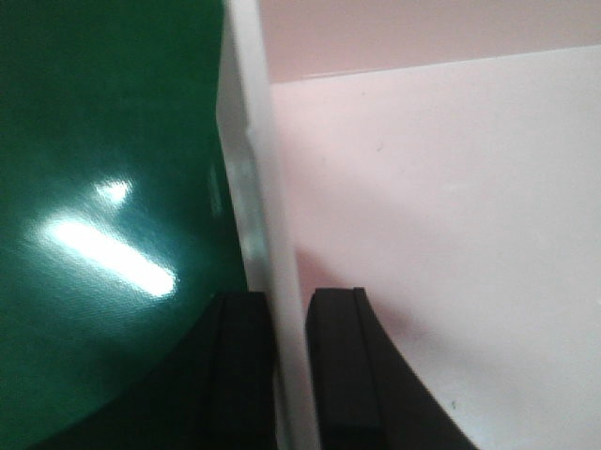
In three-dimensional space, how far apart are the spot at (265,82) and the bin seen at (451,207)?

14.1 centimetres.

Between the bin seen at (451,207) and the spot at (338,343), what's closest to the camera?

The spot at (338,343).

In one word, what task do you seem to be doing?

Grasping

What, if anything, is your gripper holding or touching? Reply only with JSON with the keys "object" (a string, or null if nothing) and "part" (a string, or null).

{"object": "pale container", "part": "side wall"}

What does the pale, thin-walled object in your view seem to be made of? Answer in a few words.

Smooth, pale plastic

For the spot at (18,158) and the spot at (265,82), which is farther from the camera?

The spot at (18,158).

What depth does the camera see the spot at (369,191) at?

19.9 centimetres.

